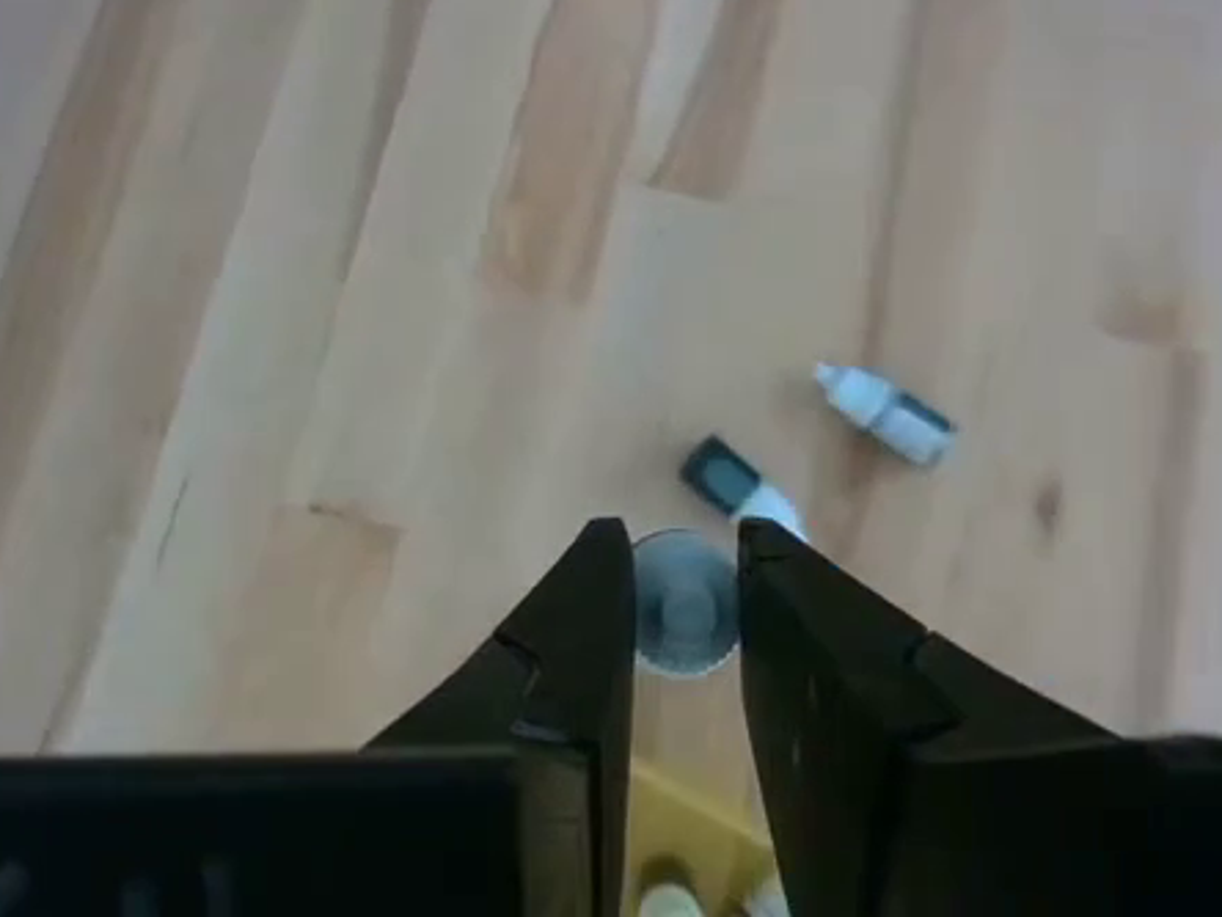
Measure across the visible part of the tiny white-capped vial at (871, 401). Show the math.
Real size ≈ 5.1 cm
Opposite edges: (816, 366), (945, 450)
Size in pixels = √((945 - 816)² + (450 - 366)²) = 154 px
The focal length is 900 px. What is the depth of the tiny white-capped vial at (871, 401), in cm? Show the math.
Distance = focal length · real size / size in pixels = 900 · 5.1 / 154 = 29.8 cm
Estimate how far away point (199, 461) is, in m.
0.310
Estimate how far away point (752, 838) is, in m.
0.288
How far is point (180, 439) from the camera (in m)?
0.312
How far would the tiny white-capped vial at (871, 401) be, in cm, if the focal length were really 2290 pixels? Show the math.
Distance = focal length · real size / size in pixels = 2290 · 5.1 / 154 = 75.8 cm
